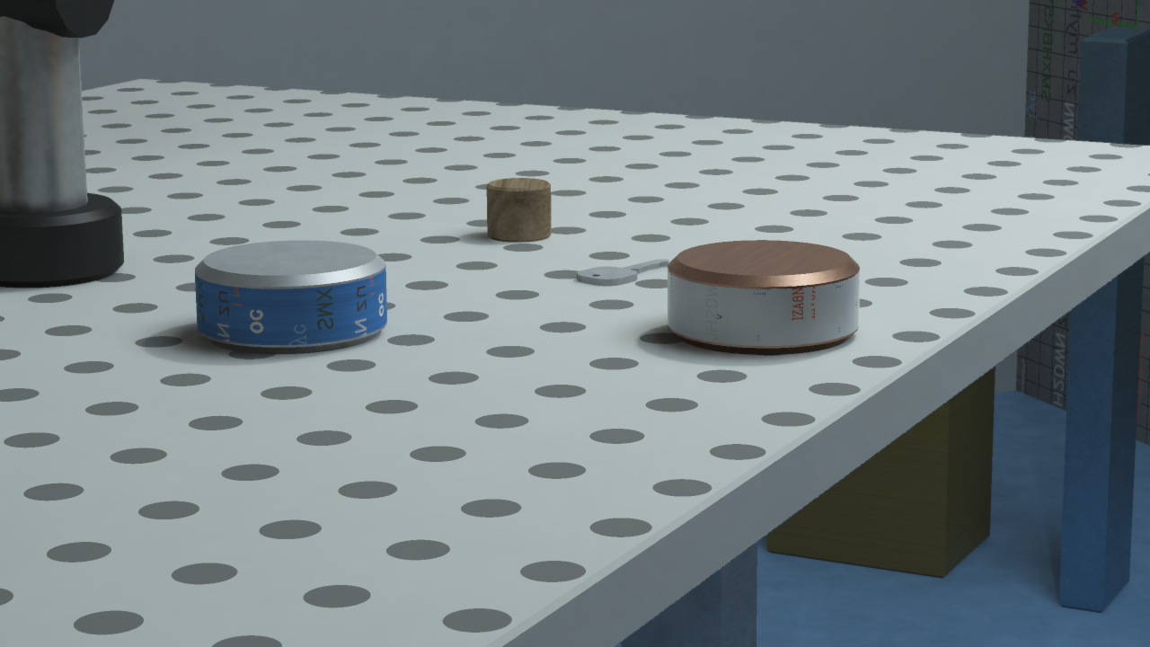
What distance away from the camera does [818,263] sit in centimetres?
109.0

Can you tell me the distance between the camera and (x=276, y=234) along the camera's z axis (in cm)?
134.2

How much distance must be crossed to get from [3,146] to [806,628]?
2.178 m

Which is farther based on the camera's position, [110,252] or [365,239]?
[365,239]

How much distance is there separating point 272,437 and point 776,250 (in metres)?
0.274

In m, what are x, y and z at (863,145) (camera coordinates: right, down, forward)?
(0.188, -0.116, 1.615)

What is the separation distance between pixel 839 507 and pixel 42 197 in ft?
7.802

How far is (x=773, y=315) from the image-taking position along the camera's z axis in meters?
1.067

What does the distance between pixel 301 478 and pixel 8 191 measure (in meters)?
0.386

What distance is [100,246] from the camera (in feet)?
4.025

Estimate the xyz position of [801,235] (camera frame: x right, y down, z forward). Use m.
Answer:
(0.121, -0.047, 1.327)

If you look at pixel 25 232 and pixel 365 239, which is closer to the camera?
pixel 25 232

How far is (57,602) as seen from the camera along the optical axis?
77.6 centimetres

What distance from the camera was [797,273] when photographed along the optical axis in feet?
3.513

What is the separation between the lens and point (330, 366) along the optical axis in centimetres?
106.2

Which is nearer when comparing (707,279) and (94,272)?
(707,279)

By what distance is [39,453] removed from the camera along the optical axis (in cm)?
93.7
